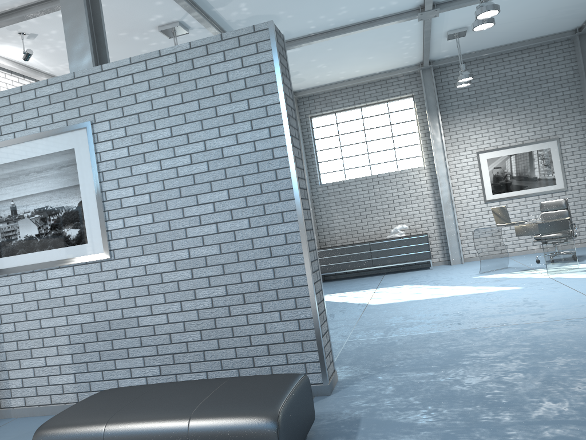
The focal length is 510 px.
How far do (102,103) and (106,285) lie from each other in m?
1.32

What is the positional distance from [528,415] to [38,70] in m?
7.56

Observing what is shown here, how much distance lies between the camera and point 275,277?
11.1 feet

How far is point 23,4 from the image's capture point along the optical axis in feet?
18.3

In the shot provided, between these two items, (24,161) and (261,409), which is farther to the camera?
(24,161)

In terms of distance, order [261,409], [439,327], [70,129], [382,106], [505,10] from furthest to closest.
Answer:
[382,106]
[505,10]
[439,327]
[70,129]
[261,409]

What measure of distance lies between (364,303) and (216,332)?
3644mm

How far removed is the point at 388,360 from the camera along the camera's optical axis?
154 inches

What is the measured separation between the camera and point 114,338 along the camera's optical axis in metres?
3.70

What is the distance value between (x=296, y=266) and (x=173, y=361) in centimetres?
113

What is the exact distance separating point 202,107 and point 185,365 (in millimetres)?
1800

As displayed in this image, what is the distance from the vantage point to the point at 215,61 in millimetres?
3480

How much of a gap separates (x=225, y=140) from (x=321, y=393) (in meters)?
1.81

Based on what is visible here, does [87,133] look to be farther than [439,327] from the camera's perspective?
No

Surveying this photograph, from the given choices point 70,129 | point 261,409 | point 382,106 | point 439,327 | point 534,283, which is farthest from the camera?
point 382,106

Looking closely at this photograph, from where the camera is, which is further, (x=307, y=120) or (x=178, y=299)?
(x=307, y=120)

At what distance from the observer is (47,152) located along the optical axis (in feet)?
12.5

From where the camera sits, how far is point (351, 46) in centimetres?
845

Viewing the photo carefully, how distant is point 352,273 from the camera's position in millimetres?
10581

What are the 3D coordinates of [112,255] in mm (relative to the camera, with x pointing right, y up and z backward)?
(-1313, -256, -3691)

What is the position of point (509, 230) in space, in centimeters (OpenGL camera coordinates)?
(419, -21, -984)

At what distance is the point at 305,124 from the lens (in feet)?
35.4

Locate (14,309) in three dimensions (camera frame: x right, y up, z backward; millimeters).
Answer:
(-2146, -685, -3905)
